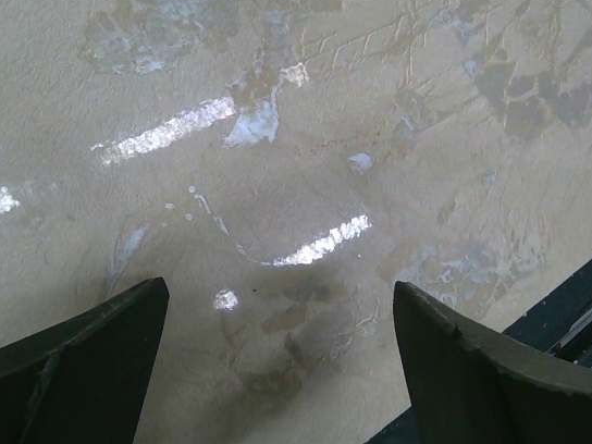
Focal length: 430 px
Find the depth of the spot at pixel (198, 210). Depth: 15.8 centimetres.
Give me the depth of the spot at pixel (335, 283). Looks like 17.6 centimetres.
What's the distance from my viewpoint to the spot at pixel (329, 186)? Approximately 17.5 centimetres.
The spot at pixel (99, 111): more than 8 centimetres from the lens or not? Yes
